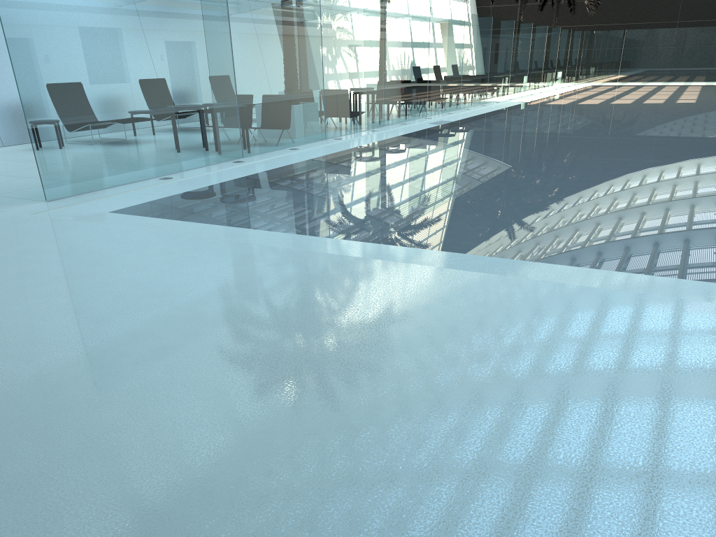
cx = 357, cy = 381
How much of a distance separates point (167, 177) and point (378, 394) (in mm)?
7091

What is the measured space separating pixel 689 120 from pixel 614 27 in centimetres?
2496

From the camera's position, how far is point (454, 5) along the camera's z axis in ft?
114

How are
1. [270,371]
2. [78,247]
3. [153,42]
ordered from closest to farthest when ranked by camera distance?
[270,371] → [78,247] → [153,42]

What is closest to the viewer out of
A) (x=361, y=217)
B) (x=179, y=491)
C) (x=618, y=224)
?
(x=179, y=491)

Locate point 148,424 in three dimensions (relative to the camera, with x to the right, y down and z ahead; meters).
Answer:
(-0.96, 0.19, 2.78)

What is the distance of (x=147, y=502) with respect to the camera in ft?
7.50

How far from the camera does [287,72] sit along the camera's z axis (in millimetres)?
11086

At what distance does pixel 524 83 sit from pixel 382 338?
26011mm

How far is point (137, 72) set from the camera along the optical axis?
26.9 ft

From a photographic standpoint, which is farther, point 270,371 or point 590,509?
point 270,371

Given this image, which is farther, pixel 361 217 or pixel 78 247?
pixel 361 217

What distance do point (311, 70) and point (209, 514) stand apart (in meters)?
11.5

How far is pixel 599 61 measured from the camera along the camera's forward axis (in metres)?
34.9

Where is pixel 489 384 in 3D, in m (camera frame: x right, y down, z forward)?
(0.66, 0.01, 3.06)

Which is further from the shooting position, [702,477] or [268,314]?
[268,314]

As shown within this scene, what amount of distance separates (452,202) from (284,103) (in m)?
5.64

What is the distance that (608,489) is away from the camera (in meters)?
2.30

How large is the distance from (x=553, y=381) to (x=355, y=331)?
47.6 inches

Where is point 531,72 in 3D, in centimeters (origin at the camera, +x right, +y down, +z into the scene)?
(745, -1327, 2614)

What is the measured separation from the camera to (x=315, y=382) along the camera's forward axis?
3114mm

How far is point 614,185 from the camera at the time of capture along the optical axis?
7854mm

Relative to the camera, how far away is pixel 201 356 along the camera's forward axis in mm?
3417
